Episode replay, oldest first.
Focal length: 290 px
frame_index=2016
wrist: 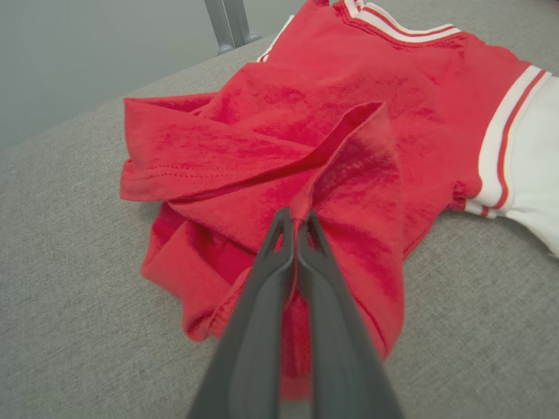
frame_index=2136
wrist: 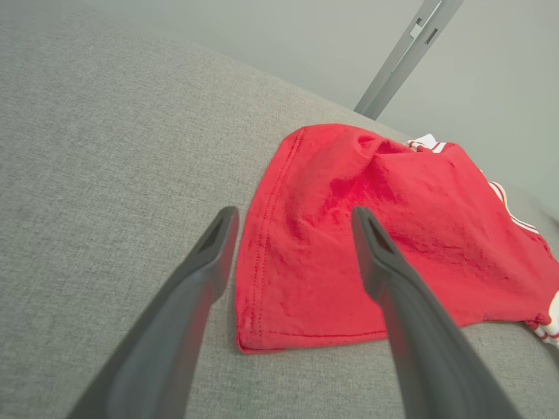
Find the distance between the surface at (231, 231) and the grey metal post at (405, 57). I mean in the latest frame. 73.1 cm
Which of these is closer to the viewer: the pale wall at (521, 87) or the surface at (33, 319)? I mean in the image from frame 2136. the surface at (33, 319)
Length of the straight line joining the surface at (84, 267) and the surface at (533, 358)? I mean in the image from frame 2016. 23.9 cm
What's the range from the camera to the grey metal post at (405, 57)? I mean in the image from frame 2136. 64.6 cm
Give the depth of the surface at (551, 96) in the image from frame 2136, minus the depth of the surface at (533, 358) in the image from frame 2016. 57.0 cm
